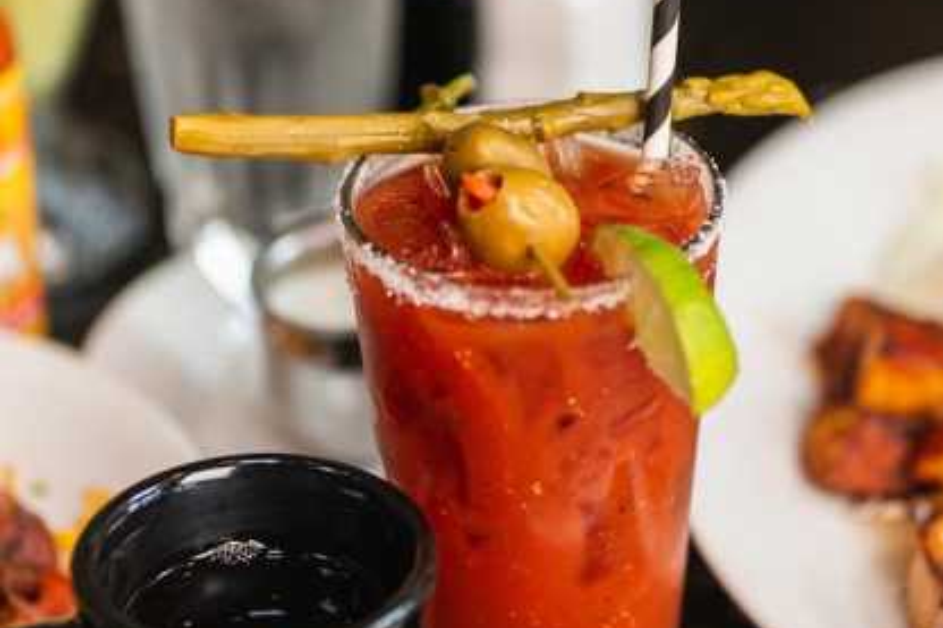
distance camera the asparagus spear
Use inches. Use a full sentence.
The distance between the lens and the asparagus spear is 32.9 inches.
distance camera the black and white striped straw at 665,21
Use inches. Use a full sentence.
The distance between the lens and the black and white striped straw at 665,21 is 32.2 inches.
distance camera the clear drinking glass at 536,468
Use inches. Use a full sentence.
The distance between the lens and the clear drinking glass at 536,468 is 33.1 inches.
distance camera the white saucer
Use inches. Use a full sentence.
The distance between the lens and the white saucer is 42.1 inches.
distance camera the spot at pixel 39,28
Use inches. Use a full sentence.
The distance between the lens and the spot at pixel 39,28 is 45.6 inches.
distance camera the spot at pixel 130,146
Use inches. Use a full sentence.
The distance between the lens and the spot at pixel 130,146 is 48.2 inches.
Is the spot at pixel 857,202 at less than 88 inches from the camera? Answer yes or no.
yes
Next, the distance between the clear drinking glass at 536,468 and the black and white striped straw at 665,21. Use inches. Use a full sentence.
The distance from the clear drinking glass at 536,468 to the black and white striped straw at 665,21 is 4.2 inches.
